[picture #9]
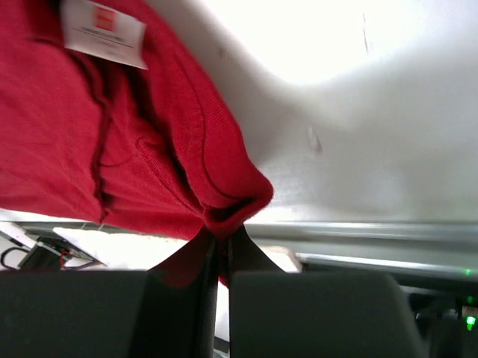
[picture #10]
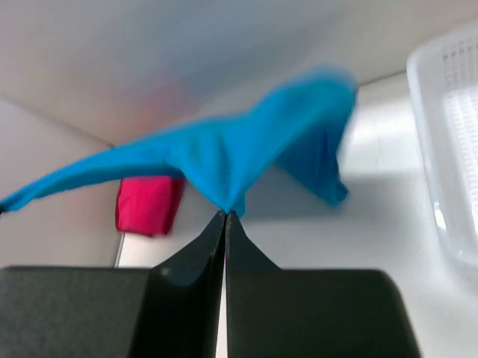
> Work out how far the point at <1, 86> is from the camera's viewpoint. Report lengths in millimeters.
751 millimetres
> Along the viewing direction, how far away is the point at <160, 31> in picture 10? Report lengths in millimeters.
549 millimetres
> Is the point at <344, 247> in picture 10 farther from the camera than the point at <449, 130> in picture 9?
Yes
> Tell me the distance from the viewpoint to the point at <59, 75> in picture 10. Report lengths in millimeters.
692 millimetres
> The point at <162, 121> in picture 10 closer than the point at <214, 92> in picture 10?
No
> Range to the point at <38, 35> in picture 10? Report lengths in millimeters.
581 millimetres
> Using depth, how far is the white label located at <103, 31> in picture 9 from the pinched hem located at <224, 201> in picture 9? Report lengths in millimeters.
77 millimetres
